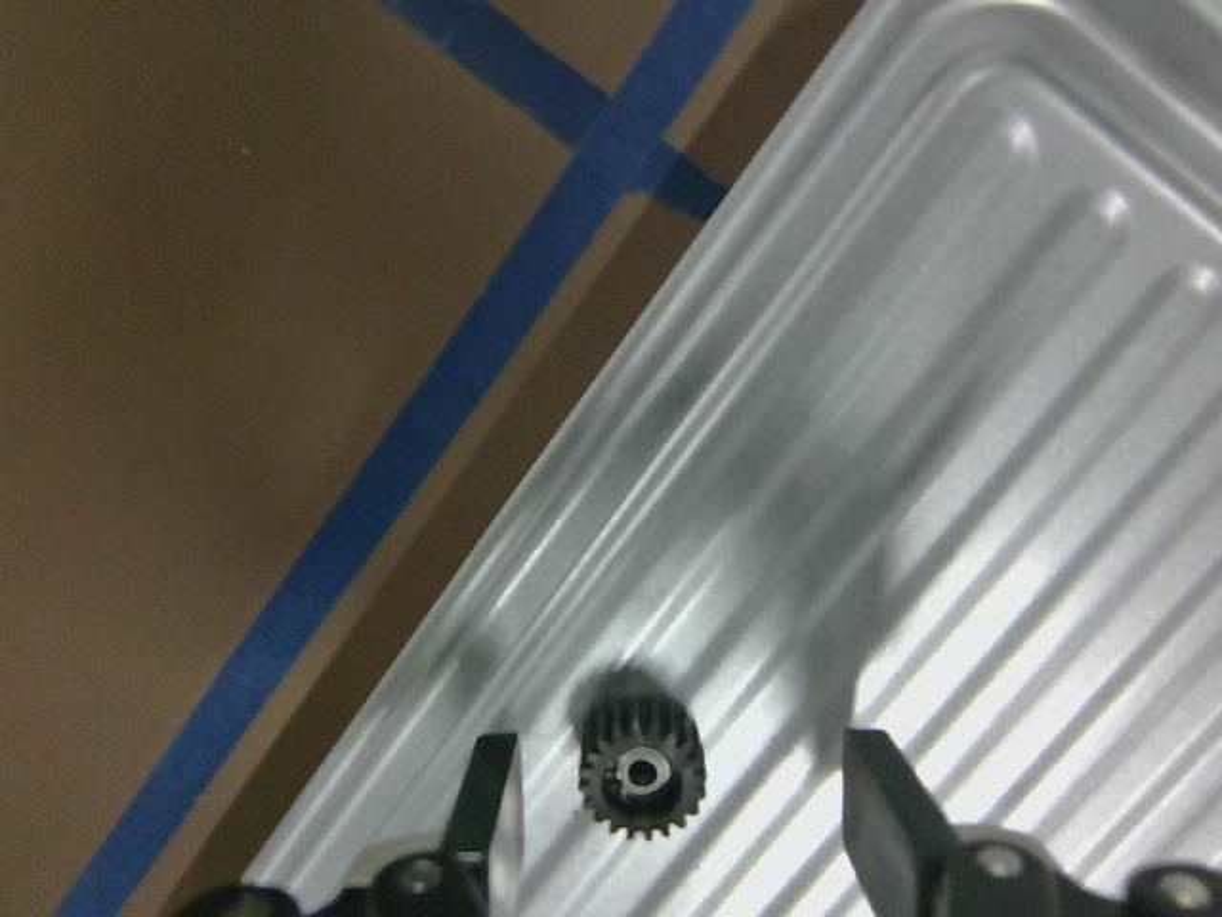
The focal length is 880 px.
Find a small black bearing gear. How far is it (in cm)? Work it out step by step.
Location: (642, 755)
Endpoints: (642, 696), (642, 833)
Apparent size = 833 − 696 = 137 px
True size ≈ 2.2 cm
Depth = focal length × true size / apparent size = 880 × 2.2 / 137 = 14.1 cm
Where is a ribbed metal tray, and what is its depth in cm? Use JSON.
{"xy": [888, 476], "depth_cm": 14.6}
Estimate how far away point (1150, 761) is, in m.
0.15
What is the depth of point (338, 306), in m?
0.14
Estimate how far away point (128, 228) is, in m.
0.14
